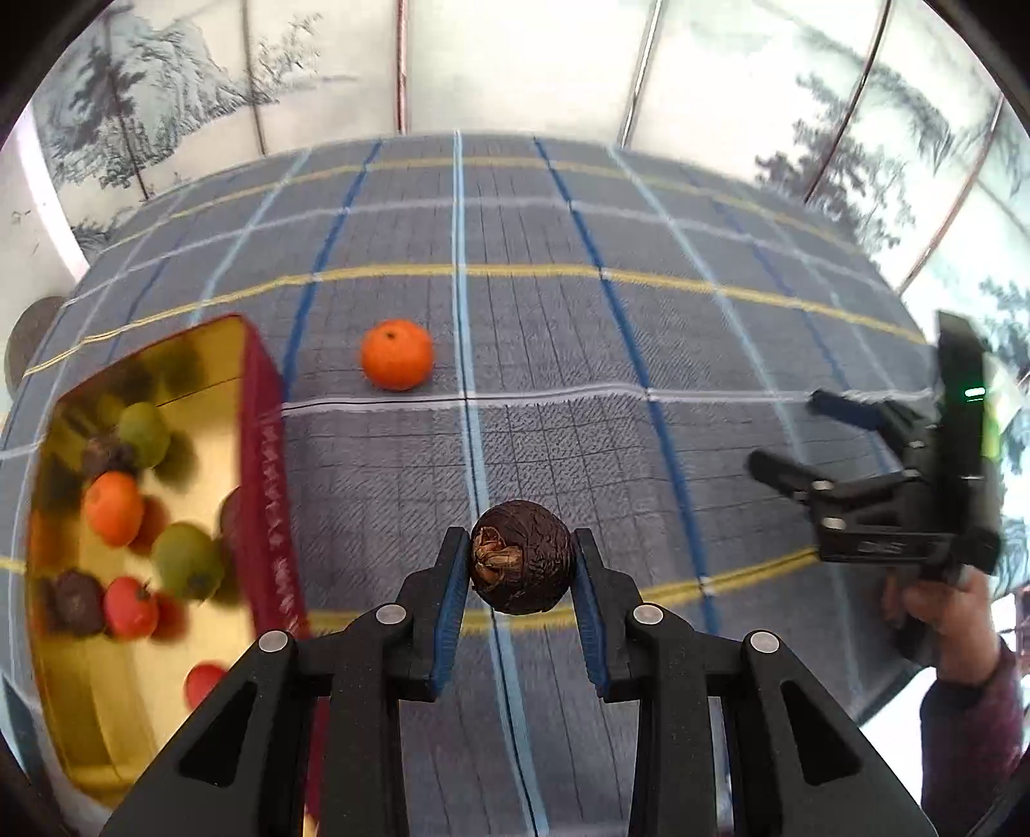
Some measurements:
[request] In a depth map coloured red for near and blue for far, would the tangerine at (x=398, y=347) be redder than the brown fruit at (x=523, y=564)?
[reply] no
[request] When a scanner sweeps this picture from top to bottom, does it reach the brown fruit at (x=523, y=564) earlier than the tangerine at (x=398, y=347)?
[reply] no
